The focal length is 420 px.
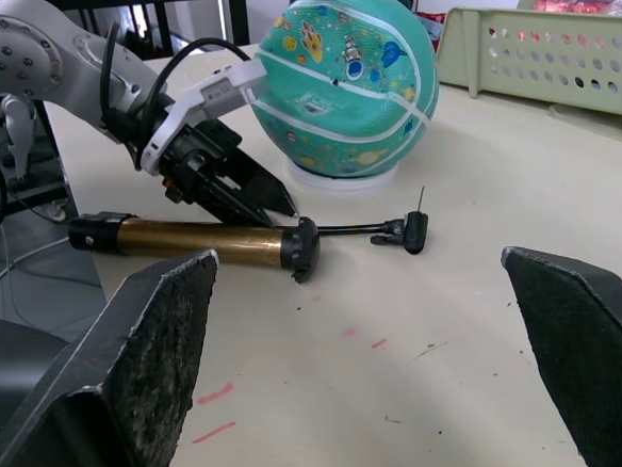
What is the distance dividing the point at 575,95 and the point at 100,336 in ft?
1.95

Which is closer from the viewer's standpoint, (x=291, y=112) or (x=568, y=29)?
(x=291, y=112)

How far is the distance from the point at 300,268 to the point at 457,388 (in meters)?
0.12

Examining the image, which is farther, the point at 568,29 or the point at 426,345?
the point at 568,29

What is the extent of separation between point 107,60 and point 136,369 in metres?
0.29

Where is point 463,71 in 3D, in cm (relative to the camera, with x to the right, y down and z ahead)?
(21.7, -22.9, 58.5)

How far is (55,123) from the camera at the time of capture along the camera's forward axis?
0.51 meters

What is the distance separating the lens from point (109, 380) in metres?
0.06

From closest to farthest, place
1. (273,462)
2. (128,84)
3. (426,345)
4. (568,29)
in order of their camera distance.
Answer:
1. (273,462)
2. (426,345)
3. (128,84)
4. (568,29)

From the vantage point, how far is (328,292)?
0.909 feet

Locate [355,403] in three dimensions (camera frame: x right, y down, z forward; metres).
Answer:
(0.023, 0.088, 0.214)

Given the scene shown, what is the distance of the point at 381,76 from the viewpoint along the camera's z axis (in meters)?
0.33

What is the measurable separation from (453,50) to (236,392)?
1.792ft

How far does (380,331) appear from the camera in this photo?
0.25 m

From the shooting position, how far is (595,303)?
0.225ft

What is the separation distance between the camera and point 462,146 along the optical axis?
0.46m

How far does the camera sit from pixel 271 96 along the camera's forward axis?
362 millimetres
